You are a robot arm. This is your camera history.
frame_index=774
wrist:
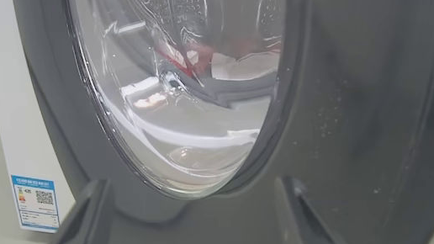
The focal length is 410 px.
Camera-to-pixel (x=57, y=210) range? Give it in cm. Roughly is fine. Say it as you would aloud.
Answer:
fifty centimetres
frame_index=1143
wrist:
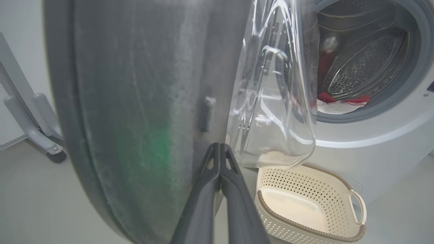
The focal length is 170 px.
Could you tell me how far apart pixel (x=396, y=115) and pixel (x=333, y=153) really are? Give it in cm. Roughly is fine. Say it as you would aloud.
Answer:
sixteen centimetres
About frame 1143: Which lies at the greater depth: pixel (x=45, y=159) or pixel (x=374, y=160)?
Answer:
pixel (x=45, y=159)
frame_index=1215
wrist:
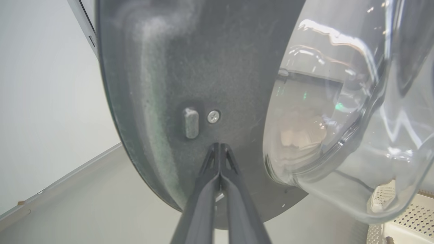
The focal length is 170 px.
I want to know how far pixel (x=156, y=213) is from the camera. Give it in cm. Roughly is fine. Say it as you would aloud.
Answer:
forty-five centimetres
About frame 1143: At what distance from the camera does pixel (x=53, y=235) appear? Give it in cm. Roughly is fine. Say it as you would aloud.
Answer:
thirty-five centimetres
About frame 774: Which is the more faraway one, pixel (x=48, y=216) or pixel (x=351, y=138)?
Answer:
pixel (x=48, y=216)
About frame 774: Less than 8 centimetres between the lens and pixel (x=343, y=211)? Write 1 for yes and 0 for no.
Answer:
0
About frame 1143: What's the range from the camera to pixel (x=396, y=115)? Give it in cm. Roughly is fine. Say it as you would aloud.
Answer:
thirty-three centimetres
